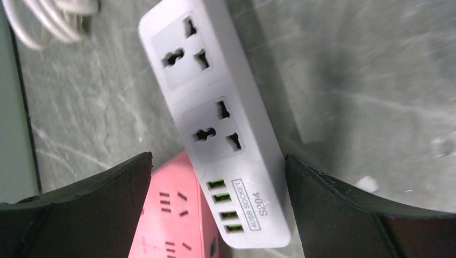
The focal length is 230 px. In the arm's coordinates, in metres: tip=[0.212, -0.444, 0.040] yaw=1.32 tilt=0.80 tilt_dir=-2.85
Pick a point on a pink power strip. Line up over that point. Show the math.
Pink power strip: pixel (176, 234)
Spot straight below the gripper: (217, 157)
Gap right in the image ~ -0.025 m
Gap up in the image ~ -0.056 m
Image right, in the arm's axes = (cos(yaw), sin(yaw)) = (cos(1.32), sin(1.32)) = (0.248, 0.969)
Image up, in the arm's axes = (-sin(yaw), cos(yaw)) = (-0.969, 0.248)
Move = gap right * image right + gap up * image up = -0.025 * (0.248, 0.969) + (-0.056) * (-0.969, 0.248) = (0.048, -0.038) m
Goal = tip + move = (0.212, -0.444) + (0.048, -0.038) = (0.260, -0.482) m
Distance to move = sqrt(0.048**2 + (-0.038)**2) = 0.061 m
Lined up before moving (within 0.02 m)? 0.061 >= 0.02, so no
